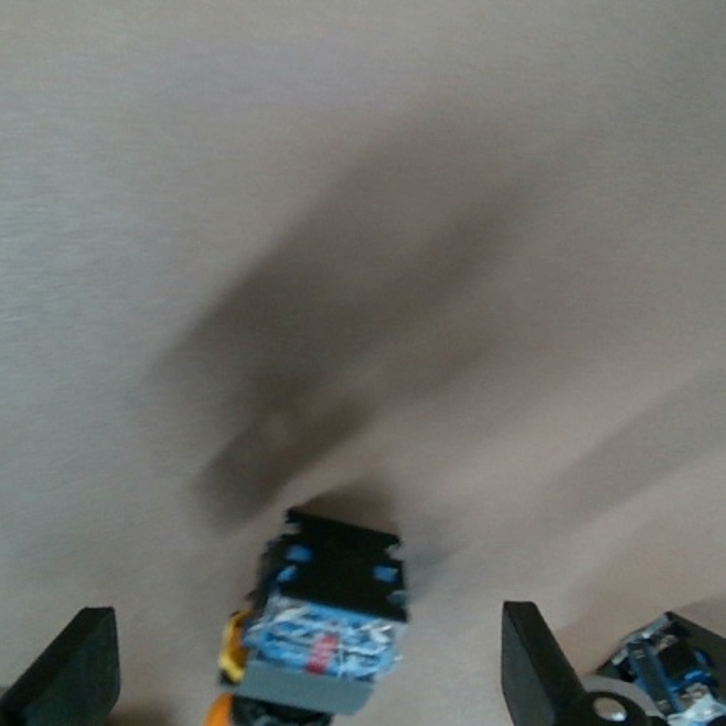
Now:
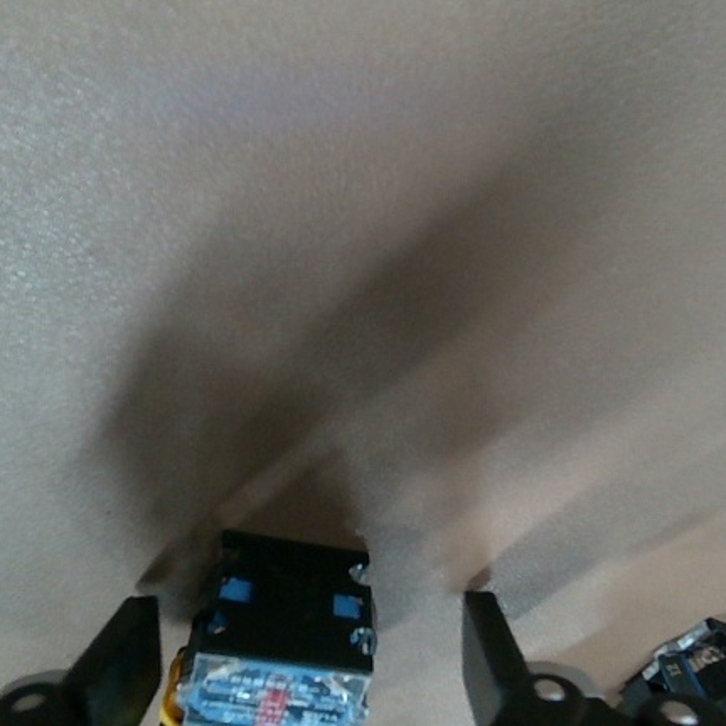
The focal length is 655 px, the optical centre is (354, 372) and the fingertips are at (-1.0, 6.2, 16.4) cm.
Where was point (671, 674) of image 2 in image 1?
[636, 658]
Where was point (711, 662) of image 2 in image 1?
[668, 646]
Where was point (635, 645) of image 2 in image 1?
[608, 635]
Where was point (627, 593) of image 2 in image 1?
[601, 588]
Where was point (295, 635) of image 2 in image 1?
[348, 589]
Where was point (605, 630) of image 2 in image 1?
[583, 620]
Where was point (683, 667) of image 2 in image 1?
[646, 652]
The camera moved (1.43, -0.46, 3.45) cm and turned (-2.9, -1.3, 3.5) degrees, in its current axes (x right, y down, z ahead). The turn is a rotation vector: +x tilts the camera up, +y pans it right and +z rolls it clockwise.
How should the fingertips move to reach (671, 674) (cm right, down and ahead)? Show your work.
Match in image 1: (636, 658)
Lens distortion: small
With the camera's turn undone = (636, 658) rotated by (2.9, 1.3, -3.5) degrees = (664, 604)
Parallax in y = 604 − 674 = -70 px
Pixels from centre = 604 − 372 = 232 px
Depth = (focal length × move down − pixels from centre × move ahead) / parallax = (655 × (-0.46) − 232 × 3.45) / (-70) = (-301.3 − 800.4) / (-70) = -1101.7 / (-70) = 15.7 cm
Right of the camera = (x − centre x) × depth / focal length = (671 − 354) × 15.7 / 655 = 7.6 cm
Down from the camera = (y − centre y) × depth / focal length = (674 − 372) × 15.7 / 655 = 7.2 cm
From the fingertips = (right, down, depth) − fingertips = (7.6, 7.2, 15.7) − (-1.0, 6.2, 16.4) = (8.6, 1.0, -0.7) cm
Between the fingers? no
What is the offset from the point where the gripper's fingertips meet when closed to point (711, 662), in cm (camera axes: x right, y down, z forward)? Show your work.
Match in image 1: (668, 646)
Lens distortion: small
With the camera's turn undone = (668, 646) rotated by (2.9, 1.3, -3.5) degrees = (695, 591)
Parallax in y = 591 − 662 = -71 px
Pixels from centre = 591 − 372 = 219 px
Depth = (focal length × move down − pixels from centre × move ahead) / parallax = (655 × (-0.46) − 219 × 3.45) / (-71) = (-301.3 − 755.55) / (-71) = -1056.85 / (-71) = 14.9 cm
Right of the camera = (x − centre x) × depth / focal length = (711 − 354) × 14.9 / 655 = 8.1 cm
Down from the camera = (y − centre y) × depth / focal length = (662 − 372) × 14.9 / 655 = 6.6 cm
From the fingertips = (right, down, depth) − fingertips = (8.1, 6.6, 14.9) − (-1.0, 6.2, 16.4) = (9.1, 0.4, -1.5) cm
Between the fingers? no
